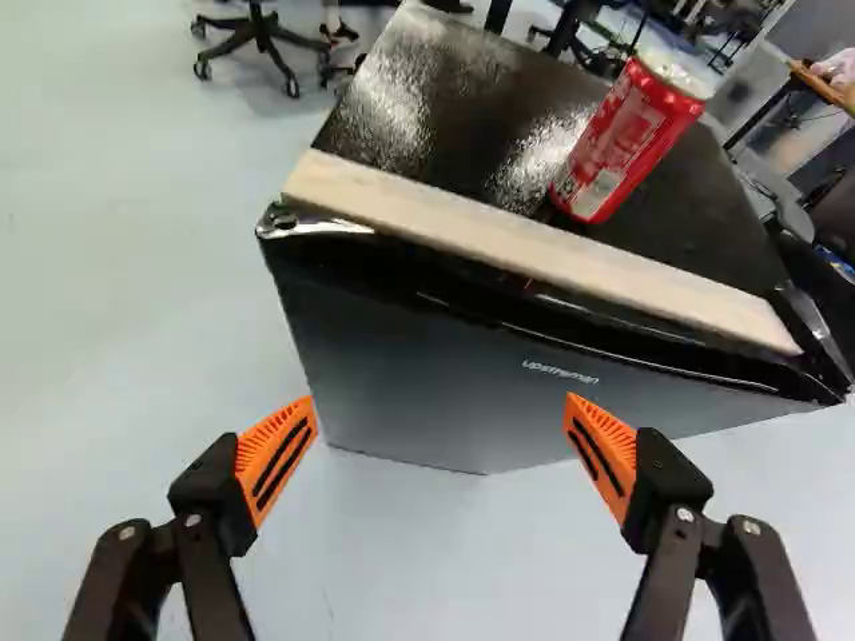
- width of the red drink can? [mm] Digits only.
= 57
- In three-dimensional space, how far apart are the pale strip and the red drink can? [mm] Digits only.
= 94
